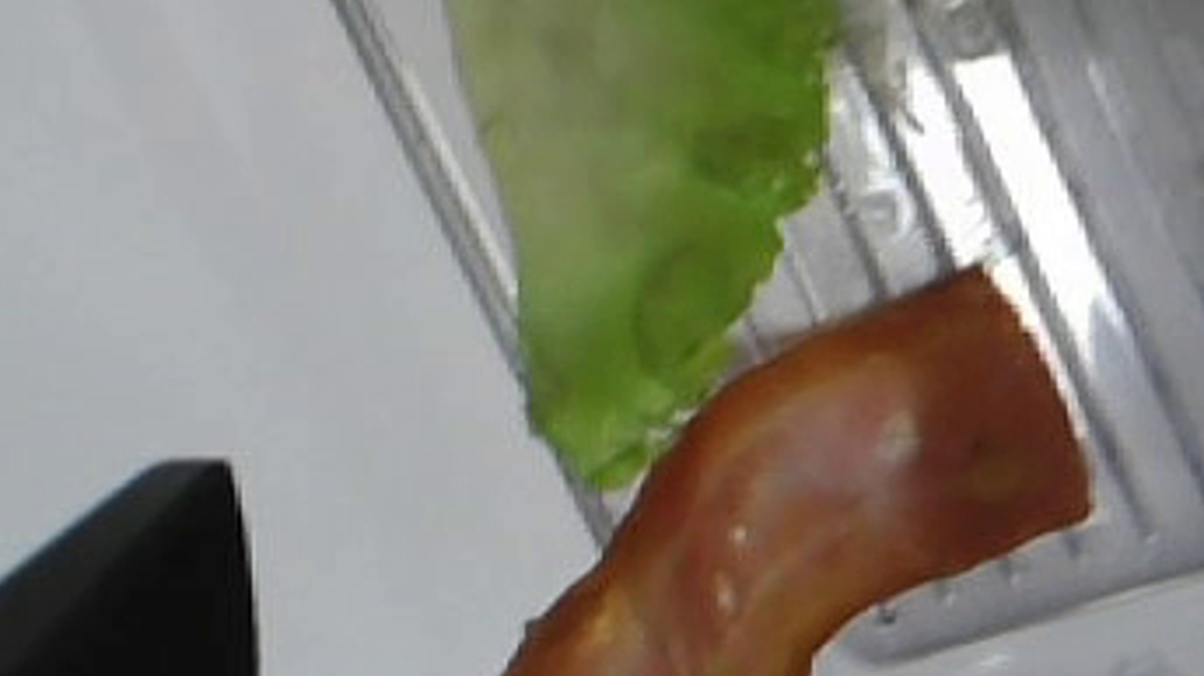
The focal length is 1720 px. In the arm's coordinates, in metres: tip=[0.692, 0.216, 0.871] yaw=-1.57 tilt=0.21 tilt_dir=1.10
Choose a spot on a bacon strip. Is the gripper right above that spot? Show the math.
Bacon strip: at (901, 450)
Where the gripper would land: (912, 83)
Offset right in the image ≈ 0.002 m
Offset up in the image ≈ -0.056 m
Image right, in the arm's axes = (cos(yaw), sin(yaw)) = (cos(-1.57), sin(-1.57)) = (0.001, -1.000)
Image up, in the arm's axes = (-sin(yaw), cos(yaw)) = (1.000, 0.001)
Move = offset right × image right + offset up × image up = 0.002 × (0.001, -1.000) + (-0.056) × (1.000, 0.001) = (-0.056, -0.002) m
Target = tip + move = (0.692, 0.216) + (-0.056, -0.002) = (0.636, 0.214) m
Length of the move = √((-0.056)² + (-0.002)²) = 0.056 m
Lined up (within 0.02 m)? 0.056 ≥ 0.02, so no
